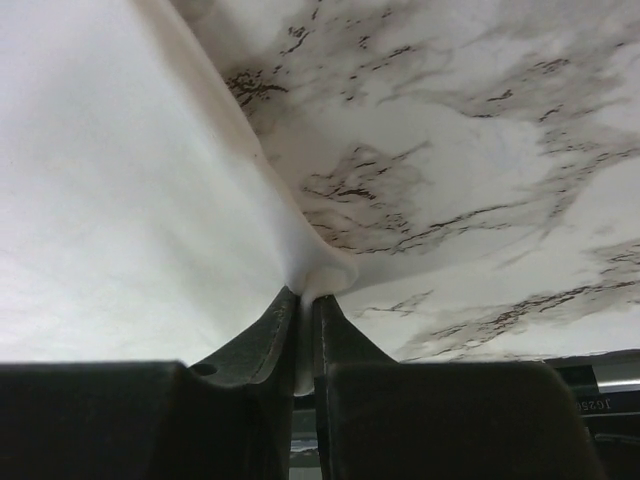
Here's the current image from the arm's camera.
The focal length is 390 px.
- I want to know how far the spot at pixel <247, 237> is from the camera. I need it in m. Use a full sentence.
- The distance between the lens and the spot at pixel <247, 237> is 0.126 m.
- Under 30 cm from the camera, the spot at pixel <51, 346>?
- Yes.
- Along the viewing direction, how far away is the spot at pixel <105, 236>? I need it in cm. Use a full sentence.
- The spot at pixel <105, 236> has a depth from the camera of 13.4 cm.
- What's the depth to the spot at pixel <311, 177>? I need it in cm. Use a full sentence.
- Relative to the camera, the spot at pixel <311, 177> sits at a depth of 10.6 cm.
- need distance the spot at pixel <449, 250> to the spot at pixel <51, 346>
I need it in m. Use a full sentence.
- The Euclidean distance from the spot at pixel <449, 250> to the spot at pixel <51, 346> measures 0.217 m.
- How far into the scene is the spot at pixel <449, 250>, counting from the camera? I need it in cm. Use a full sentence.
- In camera coordinates, the spot at pixel <449, 250> has a depth of 12.2 cm.
